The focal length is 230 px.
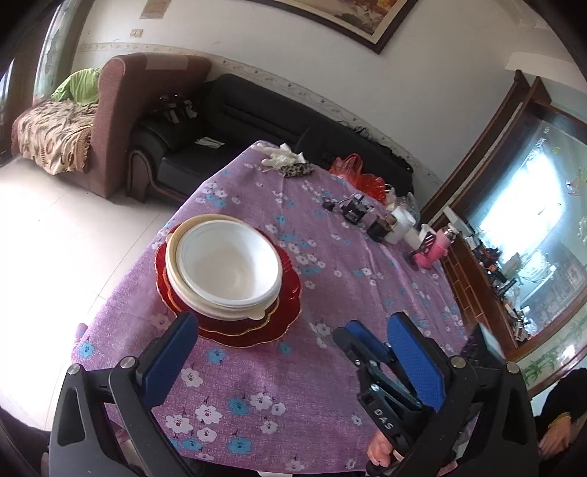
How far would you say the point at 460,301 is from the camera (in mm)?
1068

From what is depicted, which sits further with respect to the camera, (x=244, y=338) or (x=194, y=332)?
(x=244, y=338)

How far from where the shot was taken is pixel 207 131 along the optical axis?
1388mm

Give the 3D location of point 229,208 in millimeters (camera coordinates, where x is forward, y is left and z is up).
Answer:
(430, 126, 77)

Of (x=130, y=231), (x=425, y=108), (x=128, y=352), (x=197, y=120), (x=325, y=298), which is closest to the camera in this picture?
(x=128, y=352)

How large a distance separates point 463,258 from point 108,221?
88.68 inches

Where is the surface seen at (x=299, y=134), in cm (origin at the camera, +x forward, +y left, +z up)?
(148.9, -4.3, 81.3)

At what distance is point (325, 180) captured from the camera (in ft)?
2.58

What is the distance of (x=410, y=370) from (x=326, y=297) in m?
0.33

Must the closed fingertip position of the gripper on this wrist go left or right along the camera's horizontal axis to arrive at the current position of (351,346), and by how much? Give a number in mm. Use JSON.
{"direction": "right", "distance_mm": 53}

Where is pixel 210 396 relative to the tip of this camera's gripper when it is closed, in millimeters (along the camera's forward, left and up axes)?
(68, 91, -131)

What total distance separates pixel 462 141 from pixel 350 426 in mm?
2380

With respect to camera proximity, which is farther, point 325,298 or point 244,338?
point 325,298

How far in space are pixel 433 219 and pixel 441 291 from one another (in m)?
1.35

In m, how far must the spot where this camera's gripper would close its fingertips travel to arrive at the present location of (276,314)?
0.18

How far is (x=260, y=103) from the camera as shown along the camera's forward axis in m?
1.36

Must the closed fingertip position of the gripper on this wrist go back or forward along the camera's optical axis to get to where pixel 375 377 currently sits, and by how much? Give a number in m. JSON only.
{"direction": "forward", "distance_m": 0.021}

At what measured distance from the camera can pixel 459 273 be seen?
1.15 meters

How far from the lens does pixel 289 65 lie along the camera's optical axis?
134.6 cm

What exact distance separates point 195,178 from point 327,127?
996mm

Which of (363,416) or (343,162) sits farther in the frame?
(343,162)

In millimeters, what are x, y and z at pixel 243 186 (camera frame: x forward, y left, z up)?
(509, 116, 144)

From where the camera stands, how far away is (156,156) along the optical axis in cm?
105.7

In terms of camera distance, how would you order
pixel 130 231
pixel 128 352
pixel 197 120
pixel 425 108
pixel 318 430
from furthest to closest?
pixel 425 108 → pixel 197 120 → pixel 130 231 → pixel 318 430 → pixel 128 352

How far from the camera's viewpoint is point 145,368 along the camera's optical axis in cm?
6.1

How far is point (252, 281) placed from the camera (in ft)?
1.00

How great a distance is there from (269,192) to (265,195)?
0.03 meters
